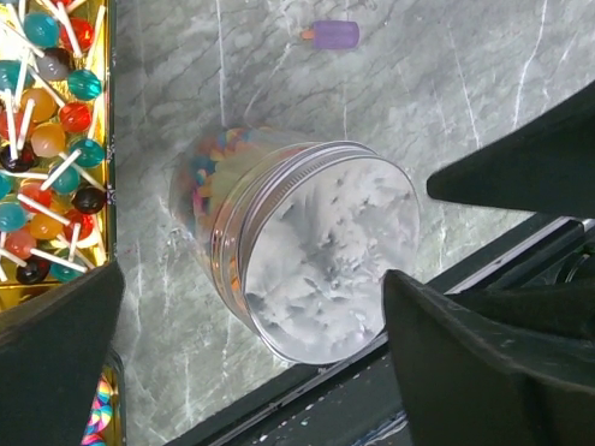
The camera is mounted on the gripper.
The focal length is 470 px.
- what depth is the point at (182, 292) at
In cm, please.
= 27.2
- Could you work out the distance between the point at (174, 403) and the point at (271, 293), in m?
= 0.166
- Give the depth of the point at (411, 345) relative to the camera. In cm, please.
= 12.2
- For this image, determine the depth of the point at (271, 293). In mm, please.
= 168
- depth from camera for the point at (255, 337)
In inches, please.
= 11.9
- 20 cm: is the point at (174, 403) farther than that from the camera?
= yes
